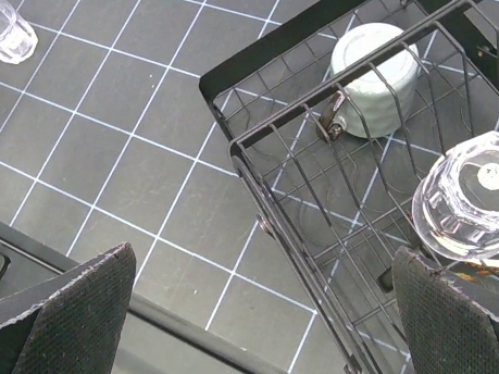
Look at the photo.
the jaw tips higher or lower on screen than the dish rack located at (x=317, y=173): Lower.
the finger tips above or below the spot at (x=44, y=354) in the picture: Above.
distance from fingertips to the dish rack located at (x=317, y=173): 357 millimeters.
